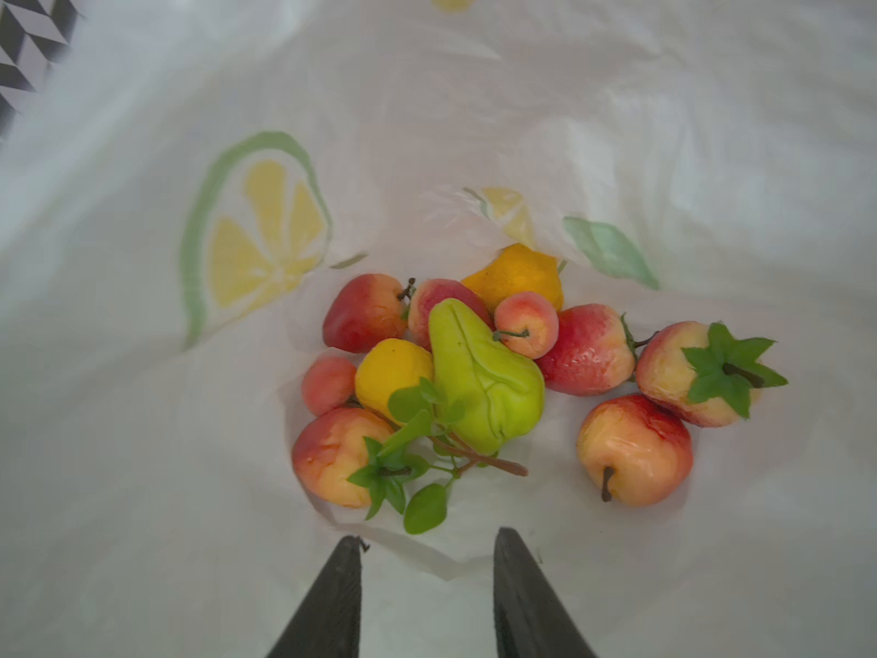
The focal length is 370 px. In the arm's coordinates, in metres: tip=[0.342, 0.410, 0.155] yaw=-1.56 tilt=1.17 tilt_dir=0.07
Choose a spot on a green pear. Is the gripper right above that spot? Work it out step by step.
Green pear: at (484, 383)
Spot straight below the gripper: (429, 612)
Error right in the picture ≈ 0.038 m
Error up in the picture ≈ 0.088 m
Picture right, in the arm's axes = (cos(yaw), sin(yaw)) = (cos(-1.56), sin(-1.56)) = (0.011, -1.000)
Picture up, in the arm's axes = (-sin(yaw), cos(yaw)) = (1.000, 0.011)
Move = error right * picture right + error up * picture up = 0.038 * (0.011, -1.000) + 0.088 * (1.000, 0.011) = (0.088, -0.037) m
Target = tip + move = (0.342, 0.410) + (0.088, -0.037) = (0.430, 0.373) m
Length of the move = sqrt(0.088^2 + (-0.037)^2) = 0.095 m
Lined up (within 0.02 m)? 0.095 >= 0.02, so no
